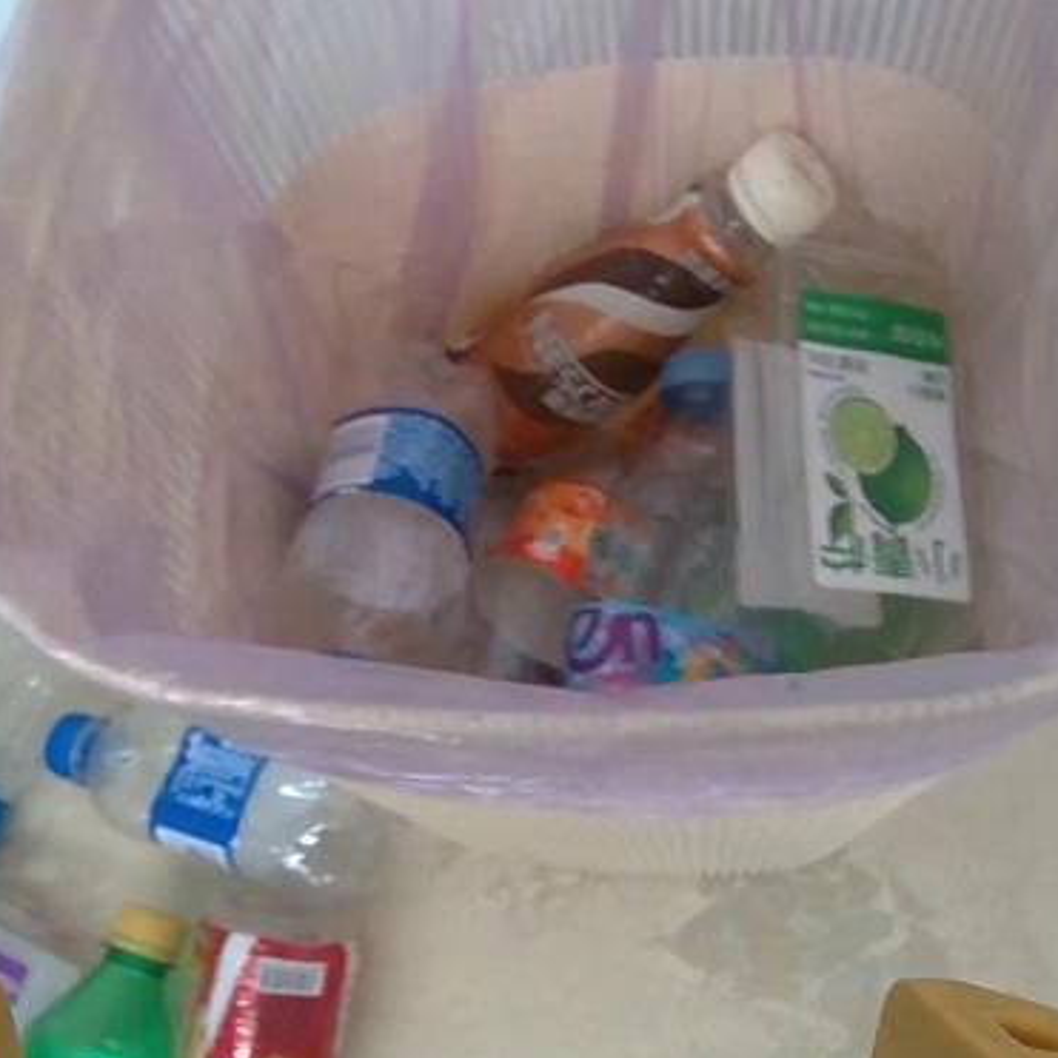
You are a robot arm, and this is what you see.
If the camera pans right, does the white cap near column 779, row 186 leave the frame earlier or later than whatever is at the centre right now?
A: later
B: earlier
A
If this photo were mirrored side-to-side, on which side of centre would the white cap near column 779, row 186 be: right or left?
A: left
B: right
A
